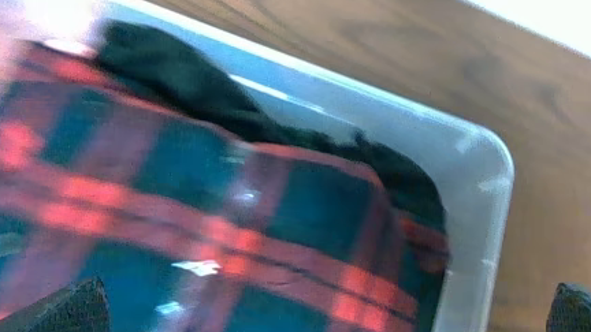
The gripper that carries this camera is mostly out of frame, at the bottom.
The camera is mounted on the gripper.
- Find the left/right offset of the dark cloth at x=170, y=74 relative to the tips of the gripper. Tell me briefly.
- 10.6 cm left, roughly.
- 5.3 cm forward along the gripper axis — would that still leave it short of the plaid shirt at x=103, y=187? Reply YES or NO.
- YES
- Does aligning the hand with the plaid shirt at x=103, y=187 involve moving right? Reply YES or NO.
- NO
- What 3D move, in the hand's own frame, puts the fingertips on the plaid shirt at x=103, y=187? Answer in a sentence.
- Go 11.7 cm left, 3.9 cm down and 12.8 cm forward.
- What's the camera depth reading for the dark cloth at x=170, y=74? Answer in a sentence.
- The dark cloth at x=170, y=74 sits about 29.4 cm away.
